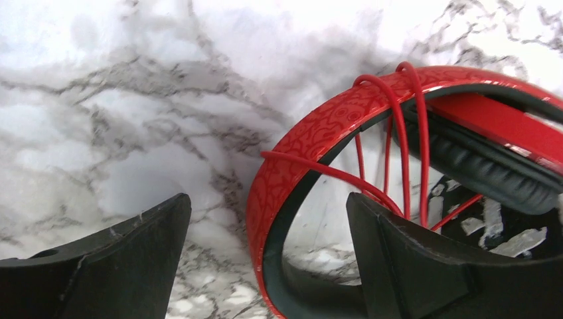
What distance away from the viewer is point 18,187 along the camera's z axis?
123mm

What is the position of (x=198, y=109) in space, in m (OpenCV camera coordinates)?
(-0.042, -0.026, 0.140)

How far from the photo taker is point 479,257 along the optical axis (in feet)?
0.218

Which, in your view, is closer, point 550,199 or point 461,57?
point 550,199

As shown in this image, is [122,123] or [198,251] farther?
[198,251]

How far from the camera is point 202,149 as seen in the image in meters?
0.147

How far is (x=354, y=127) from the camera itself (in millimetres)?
116

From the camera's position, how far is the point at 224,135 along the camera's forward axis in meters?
0.149

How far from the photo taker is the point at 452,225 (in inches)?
7.81

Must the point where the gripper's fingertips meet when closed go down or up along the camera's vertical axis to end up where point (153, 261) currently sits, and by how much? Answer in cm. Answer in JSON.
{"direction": "down", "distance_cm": 1.8}

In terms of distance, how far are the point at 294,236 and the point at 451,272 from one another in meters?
0.133

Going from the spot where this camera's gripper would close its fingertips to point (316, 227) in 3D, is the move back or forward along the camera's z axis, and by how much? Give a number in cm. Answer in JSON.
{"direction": "forward", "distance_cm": 4.4}

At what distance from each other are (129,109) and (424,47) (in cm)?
17.1

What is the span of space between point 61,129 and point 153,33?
57 mm

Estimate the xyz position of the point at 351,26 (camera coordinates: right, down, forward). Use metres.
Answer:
(0.036, -0.074, 0.155)

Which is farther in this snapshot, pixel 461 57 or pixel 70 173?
pixel 461 57

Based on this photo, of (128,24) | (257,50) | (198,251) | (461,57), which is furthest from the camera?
(461,57)

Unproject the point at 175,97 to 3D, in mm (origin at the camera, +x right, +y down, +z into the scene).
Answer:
(-51, -31, 135)

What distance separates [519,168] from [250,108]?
0.128 metres

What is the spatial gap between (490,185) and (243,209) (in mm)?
127

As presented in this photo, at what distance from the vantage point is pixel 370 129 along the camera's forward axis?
0.599 ft

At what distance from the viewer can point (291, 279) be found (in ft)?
0.541

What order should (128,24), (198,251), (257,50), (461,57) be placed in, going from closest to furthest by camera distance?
(128,24) < (257,50) < (198,251) < (461,57)

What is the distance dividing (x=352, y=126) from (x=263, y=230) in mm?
57

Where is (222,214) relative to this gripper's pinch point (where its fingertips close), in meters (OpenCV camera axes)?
(-0.028, 0.011, 0.015)

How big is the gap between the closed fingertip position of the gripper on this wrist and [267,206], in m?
0.026

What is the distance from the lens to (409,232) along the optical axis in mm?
92
